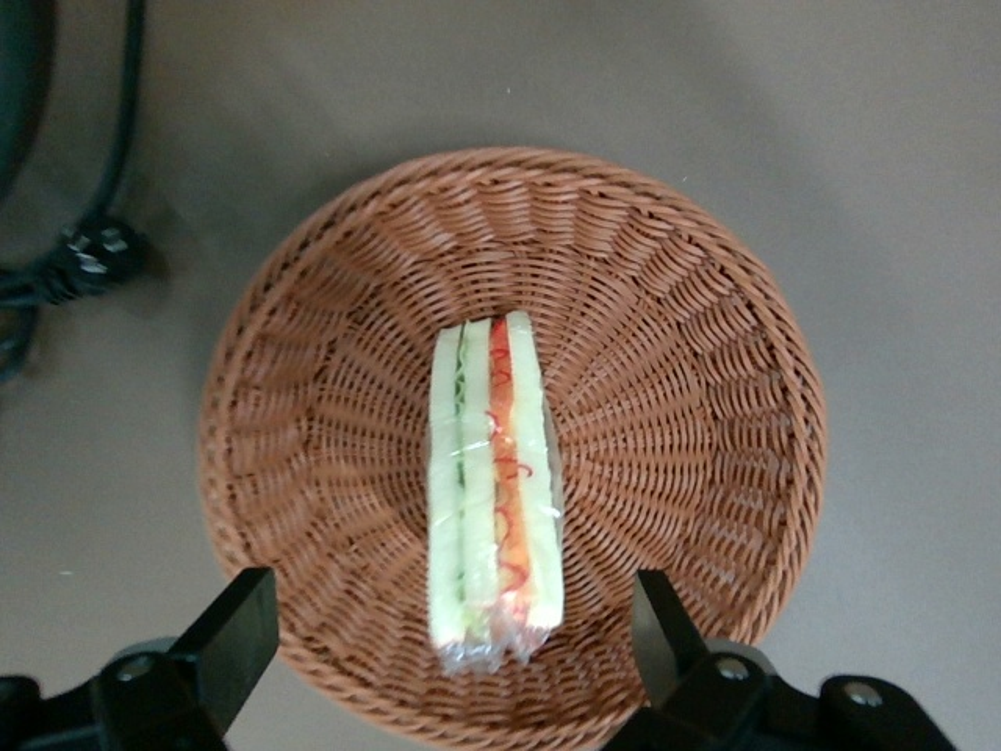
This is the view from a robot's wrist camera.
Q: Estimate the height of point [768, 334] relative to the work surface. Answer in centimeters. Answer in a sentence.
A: Its height is 5.8 cm.
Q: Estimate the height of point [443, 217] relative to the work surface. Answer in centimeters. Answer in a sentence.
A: Its height is 3.5 cm.
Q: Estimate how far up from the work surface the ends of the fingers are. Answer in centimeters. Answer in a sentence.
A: The drop is 17.5 cm.
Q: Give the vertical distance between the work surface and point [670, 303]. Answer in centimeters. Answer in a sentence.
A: Its height is 1.7 cm.
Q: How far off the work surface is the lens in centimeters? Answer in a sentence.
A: It's 33.0 cm up.
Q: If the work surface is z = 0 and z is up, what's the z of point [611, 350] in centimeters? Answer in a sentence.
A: It's 1.6 cm up.
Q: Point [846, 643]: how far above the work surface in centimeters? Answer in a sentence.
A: Its height is 0.0 cm.
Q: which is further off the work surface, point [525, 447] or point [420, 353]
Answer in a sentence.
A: It's point [525, 447].
